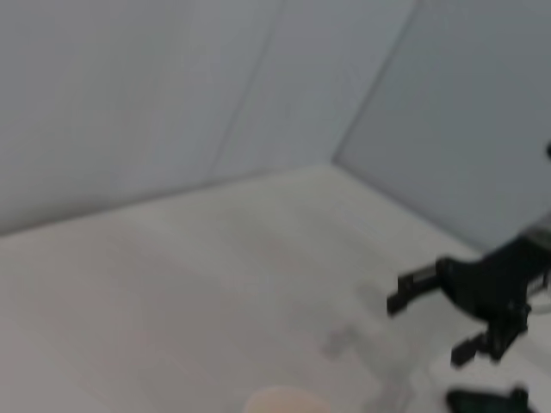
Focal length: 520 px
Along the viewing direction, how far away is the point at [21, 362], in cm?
35.0 centimeters
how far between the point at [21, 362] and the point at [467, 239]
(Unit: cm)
71.6 centimeters
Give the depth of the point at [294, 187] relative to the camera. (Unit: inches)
31.4 inches
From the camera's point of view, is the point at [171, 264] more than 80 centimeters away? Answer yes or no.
No
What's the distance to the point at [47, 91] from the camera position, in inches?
16.1 inches
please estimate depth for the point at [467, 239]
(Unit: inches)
34.2 inches
